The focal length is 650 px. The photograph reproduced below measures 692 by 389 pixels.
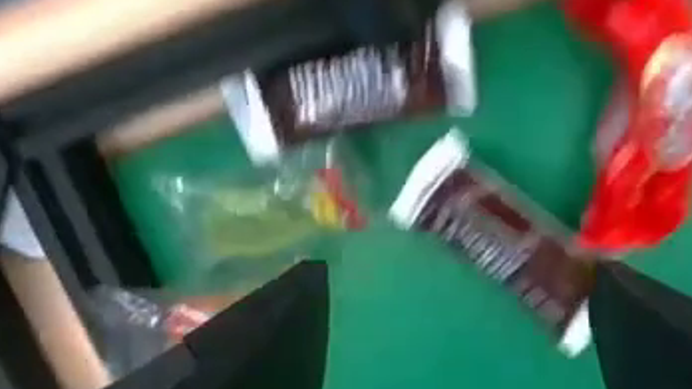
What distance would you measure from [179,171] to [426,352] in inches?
3.98

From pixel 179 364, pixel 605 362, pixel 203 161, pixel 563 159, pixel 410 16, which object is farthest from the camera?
pixel 203 161

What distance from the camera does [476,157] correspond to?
193mm

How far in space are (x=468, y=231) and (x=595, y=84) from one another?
2.24 inches

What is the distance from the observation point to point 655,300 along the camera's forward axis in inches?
3.33

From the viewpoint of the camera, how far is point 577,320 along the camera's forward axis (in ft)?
0.617

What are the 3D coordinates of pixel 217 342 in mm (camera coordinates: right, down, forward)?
(-14, 17, 76)

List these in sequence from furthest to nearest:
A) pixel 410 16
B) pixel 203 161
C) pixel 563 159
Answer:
pixel 203 161, pixel 563 159, pixel 410 16

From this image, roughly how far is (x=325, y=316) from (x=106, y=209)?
5.38 inches

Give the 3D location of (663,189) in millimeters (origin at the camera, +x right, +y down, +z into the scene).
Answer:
(88, -1, 171)

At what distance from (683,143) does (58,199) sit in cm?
18.6

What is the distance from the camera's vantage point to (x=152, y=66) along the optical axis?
19.1 centimetres

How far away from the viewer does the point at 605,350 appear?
0.097m

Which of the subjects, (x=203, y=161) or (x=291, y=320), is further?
(x=203, y=161)

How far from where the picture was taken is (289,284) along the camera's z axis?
9.4cm

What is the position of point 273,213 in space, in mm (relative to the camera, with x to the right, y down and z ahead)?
(-22, 6, 201)

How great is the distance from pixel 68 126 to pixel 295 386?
0.146 metres

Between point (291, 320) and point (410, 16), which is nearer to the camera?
point (291, 320)

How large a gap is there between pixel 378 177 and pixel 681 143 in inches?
3.44

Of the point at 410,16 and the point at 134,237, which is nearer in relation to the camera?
the point at 410,16

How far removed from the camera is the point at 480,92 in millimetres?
186

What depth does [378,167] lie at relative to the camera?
199 mm

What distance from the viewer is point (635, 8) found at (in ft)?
0.518
